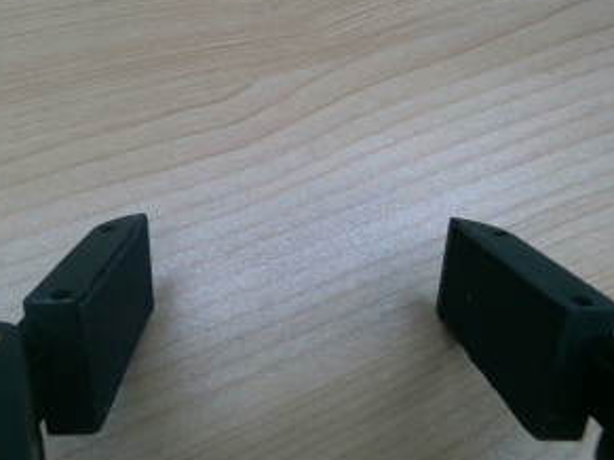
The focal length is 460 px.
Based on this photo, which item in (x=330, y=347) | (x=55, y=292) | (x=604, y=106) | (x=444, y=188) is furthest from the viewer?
(x=604, y=106)

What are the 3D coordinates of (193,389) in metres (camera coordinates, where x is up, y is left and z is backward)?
(-0.036, 0.026, -0.103)

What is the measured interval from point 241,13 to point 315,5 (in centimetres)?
2.7

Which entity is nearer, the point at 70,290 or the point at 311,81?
the point at 70,290

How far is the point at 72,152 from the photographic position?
128mm

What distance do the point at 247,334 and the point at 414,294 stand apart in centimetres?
4.3

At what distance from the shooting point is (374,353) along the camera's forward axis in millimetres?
111

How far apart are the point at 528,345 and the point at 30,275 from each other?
0.11 metres

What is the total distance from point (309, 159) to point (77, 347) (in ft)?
0.29

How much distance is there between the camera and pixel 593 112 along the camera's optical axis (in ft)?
0.51

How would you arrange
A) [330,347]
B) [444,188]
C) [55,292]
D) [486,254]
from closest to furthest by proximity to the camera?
[55,292] < [486,254] < [330,347] < [444,188]

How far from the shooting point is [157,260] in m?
0.12

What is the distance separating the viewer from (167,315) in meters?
0.11

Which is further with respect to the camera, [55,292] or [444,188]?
[444,188]

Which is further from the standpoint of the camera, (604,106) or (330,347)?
(604,106)

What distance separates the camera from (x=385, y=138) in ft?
0.47

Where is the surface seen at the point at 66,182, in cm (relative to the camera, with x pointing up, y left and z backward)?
(1.4, 6.8, -12.3)

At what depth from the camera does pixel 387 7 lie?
16.9 centimetres

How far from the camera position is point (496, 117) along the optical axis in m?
0.15

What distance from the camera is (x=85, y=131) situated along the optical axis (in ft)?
0.43

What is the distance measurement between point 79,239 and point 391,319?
8.3 cm

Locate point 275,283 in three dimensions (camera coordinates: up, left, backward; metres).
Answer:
(-0.014, 0.008, -0.117)
